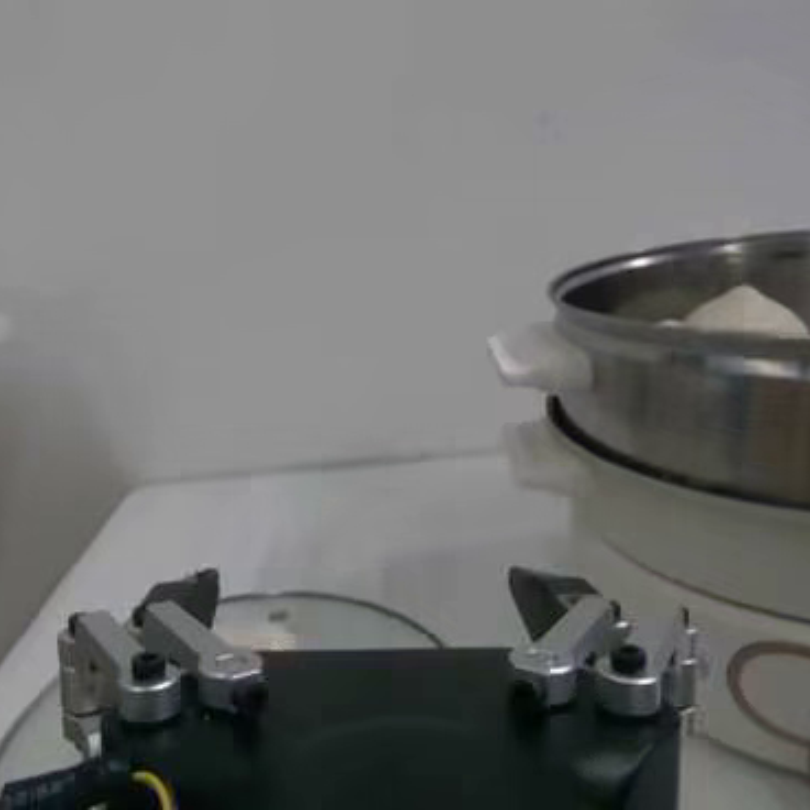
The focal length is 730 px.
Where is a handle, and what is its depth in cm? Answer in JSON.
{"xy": [538, 357], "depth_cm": 37.9}
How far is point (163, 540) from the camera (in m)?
0.655
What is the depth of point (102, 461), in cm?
78.1
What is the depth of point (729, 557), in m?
0.320
